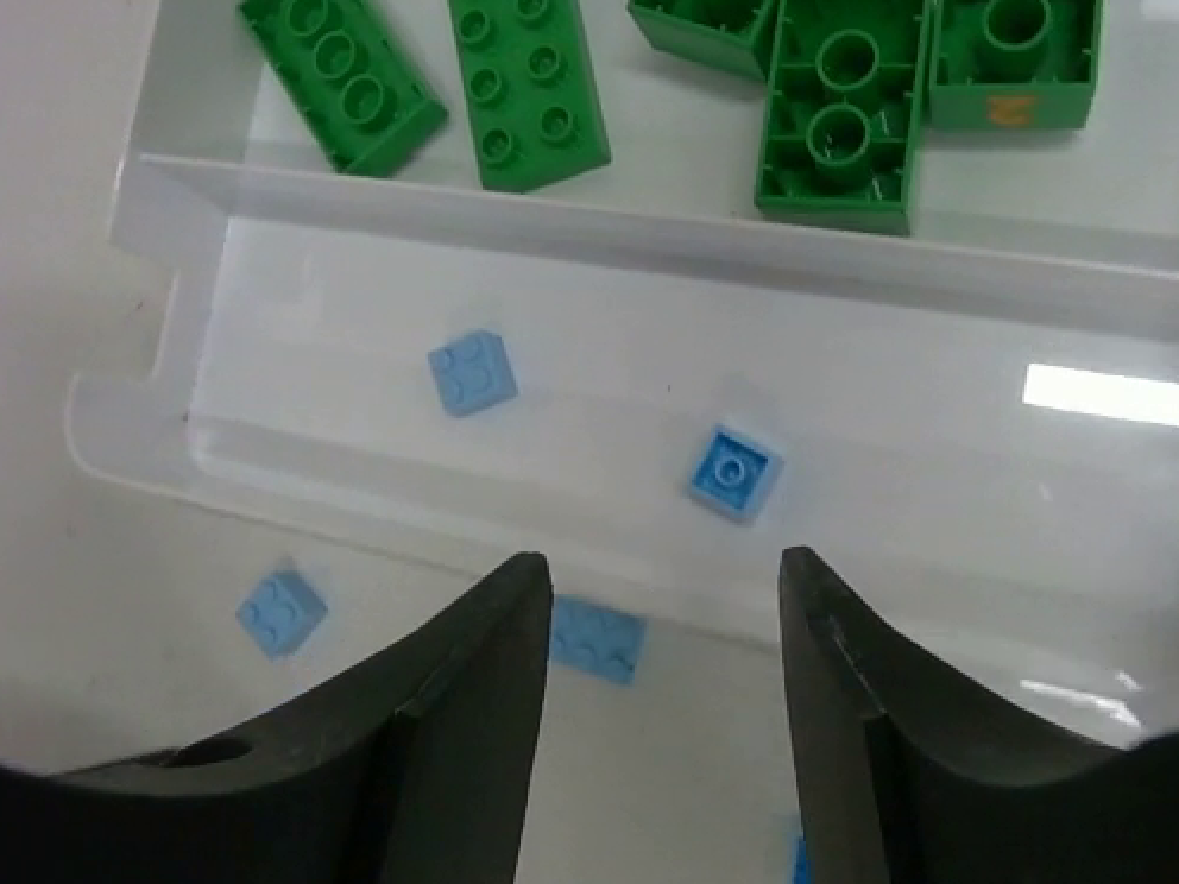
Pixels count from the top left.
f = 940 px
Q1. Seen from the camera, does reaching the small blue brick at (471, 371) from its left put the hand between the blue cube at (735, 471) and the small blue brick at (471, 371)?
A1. no

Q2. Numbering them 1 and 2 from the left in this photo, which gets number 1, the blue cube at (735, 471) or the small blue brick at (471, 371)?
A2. the small blue brick

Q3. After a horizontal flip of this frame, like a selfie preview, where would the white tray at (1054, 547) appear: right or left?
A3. left

